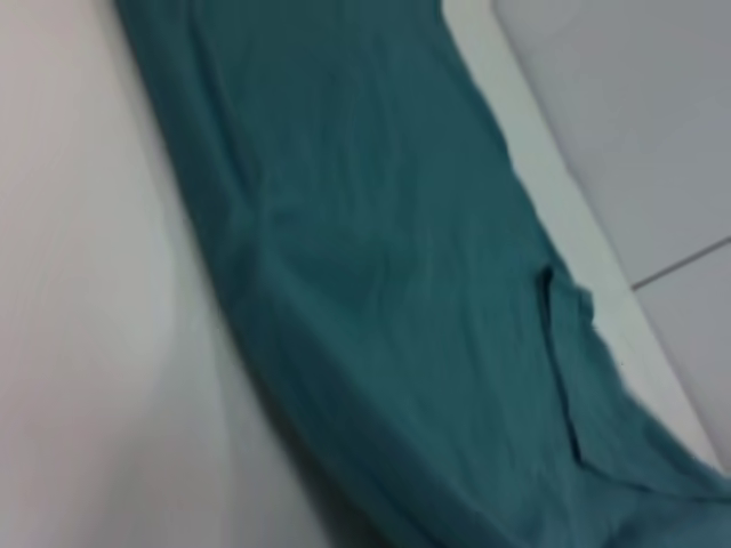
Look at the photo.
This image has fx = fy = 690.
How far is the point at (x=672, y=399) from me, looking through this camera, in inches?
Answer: approx. 31.4 in
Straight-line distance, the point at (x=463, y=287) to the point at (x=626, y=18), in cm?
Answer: approx. 69.4 cm
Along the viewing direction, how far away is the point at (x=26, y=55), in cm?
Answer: approx. 25.7 cm
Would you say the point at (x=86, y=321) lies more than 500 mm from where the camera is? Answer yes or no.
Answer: no
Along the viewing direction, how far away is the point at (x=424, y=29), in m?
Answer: approx. 0.689 m
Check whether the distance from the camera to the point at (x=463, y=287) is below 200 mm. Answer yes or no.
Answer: no
